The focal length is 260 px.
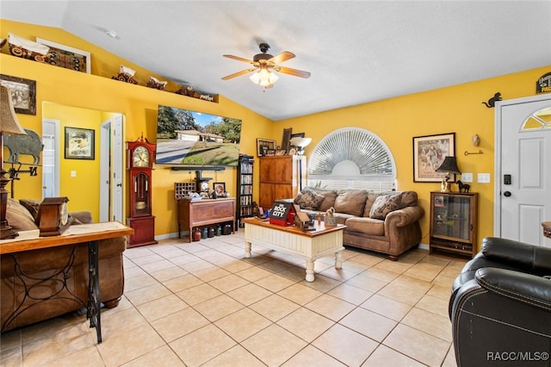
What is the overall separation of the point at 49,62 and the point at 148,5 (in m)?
1.87

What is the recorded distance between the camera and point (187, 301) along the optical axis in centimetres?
244

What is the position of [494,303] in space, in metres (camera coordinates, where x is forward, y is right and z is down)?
(1.16, 0.99, 0.54)

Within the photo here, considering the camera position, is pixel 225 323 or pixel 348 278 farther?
pixel 348 278

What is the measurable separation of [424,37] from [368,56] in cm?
67

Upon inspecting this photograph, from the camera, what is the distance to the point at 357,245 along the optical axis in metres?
3.99

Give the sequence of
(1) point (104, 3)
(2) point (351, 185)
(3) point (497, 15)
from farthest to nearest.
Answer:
(2) point (351, 185)
(1) point (104, 3)
(3) point (497, 15)

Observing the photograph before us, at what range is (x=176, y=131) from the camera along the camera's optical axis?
4.64 metres

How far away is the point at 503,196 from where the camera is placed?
136 inches

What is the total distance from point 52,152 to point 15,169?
1634 mm

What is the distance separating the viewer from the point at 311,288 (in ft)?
8.95

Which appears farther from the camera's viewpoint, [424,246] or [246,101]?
[246,101]

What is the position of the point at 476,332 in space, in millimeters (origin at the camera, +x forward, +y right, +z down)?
(1195, 937, 692)

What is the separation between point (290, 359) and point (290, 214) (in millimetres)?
1796

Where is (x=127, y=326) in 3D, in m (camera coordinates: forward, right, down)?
(2.04, -1.17, 1.13)

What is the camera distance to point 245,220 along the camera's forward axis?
375 centimetres

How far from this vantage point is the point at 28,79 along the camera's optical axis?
11.3 ft

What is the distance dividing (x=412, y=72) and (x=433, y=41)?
0.74 m

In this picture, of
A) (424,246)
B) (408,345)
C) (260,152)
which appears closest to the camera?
(408,345)

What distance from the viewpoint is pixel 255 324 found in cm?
207

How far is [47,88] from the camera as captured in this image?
11.7 ft

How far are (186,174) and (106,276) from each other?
3.03m

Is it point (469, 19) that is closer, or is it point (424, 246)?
point (469, 19)
